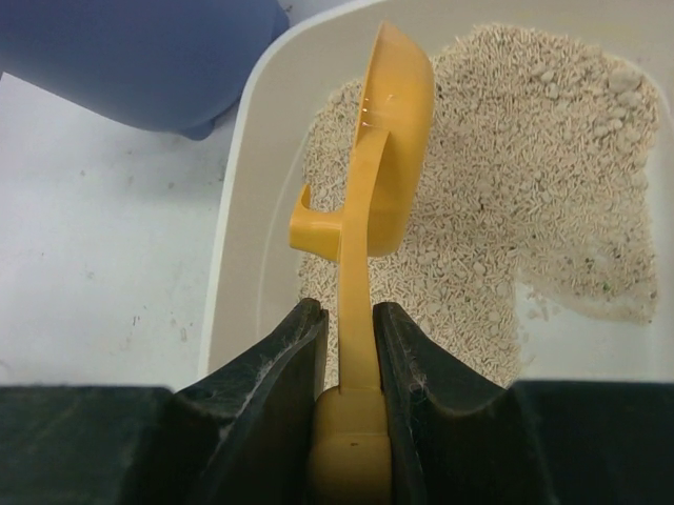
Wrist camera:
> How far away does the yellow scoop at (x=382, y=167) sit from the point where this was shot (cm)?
17.2 cm
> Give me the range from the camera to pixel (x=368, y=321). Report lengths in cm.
11.8 cm
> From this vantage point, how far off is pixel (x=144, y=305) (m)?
0.427 m
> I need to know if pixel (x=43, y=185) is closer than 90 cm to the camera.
Yes
